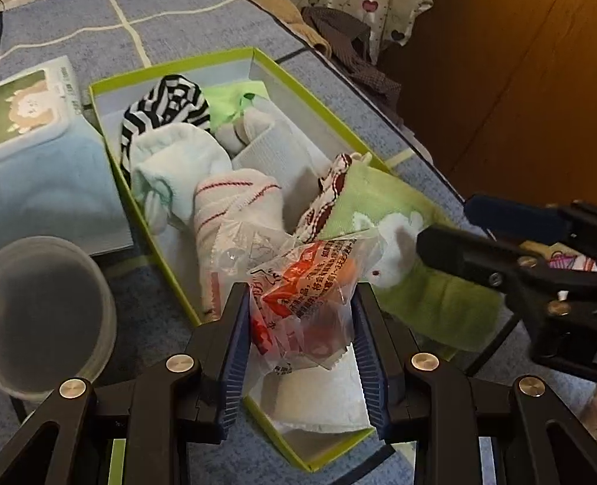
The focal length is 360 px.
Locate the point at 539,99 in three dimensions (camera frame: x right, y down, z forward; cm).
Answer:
(59.8, -33.4, 69.6)

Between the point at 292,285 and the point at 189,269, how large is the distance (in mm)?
108

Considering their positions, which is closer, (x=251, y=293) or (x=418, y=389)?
(x=418, y=389)

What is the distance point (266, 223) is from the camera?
0.163 meters

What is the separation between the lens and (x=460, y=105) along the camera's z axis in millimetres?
884

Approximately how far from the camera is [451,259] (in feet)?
0.448

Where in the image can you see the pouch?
(393,254)

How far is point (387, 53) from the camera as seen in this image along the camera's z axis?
0.962 metres

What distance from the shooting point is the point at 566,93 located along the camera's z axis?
0.633 meters

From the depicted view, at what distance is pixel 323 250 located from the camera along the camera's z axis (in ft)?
0.392

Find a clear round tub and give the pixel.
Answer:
(41, 319)

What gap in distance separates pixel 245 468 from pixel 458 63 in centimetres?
100.1

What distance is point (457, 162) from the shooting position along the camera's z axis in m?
0.987

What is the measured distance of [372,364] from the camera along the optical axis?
0.086 metres

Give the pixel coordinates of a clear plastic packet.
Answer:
(306, 289)

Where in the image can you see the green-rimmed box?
(134, 207)

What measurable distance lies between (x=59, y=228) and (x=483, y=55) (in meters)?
0.973

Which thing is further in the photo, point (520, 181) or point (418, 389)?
point (520, 181)

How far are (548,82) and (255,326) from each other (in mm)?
915

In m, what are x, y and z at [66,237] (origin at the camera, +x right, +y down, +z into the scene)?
(-0.114, 0.001, 0.152)

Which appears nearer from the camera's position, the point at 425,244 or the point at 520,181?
the point at 425,244
